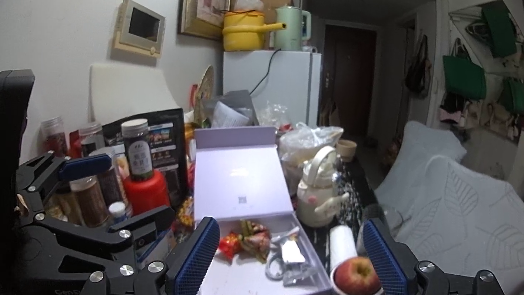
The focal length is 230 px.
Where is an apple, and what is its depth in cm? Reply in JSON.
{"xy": [354, 276], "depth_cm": 31.1}
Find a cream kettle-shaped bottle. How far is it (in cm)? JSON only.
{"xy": [319, 202], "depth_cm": 49.8}
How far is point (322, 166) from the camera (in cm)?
50.5
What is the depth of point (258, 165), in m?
0.584
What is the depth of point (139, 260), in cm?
30.6
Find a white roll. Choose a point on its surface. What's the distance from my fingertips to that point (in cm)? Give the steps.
Where the fingertips would meet: at (293, 220), depth ≈ 12.9 cm
White roll: at (342, 246), depth ≈ 44.7 cm
Ahead = object depth − fingertip depth = 44.7 − 12.9 = 31.8 cm
Right of the fingertips ≈ 10.7 cm
Down from the fingertips ≈ 15.1 cm
Total distance = √(ahead² + right² + down²) = √(31.8² + 10.7² + 15.1²) = 36.8 cm
